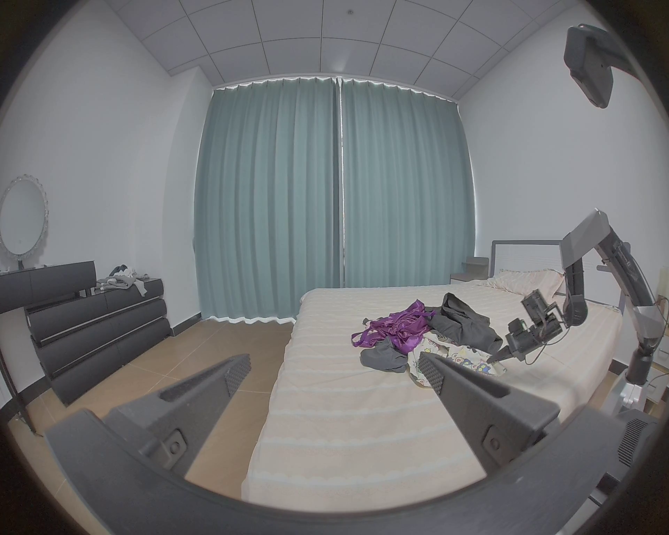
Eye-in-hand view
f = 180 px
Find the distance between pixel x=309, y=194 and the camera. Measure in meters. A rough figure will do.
About 1.72 meters.
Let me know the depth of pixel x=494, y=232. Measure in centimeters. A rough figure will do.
About 159 centimeters.
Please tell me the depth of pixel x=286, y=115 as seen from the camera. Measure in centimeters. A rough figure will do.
About 159 centimeters.
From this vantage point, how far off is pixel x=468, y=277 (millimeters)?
About 1837 millimeters.
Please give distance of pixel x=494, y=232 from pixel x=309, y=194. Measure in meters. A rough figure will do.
About 2.08 meters.
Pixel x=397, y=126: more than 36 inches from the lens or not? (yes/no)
Yes.
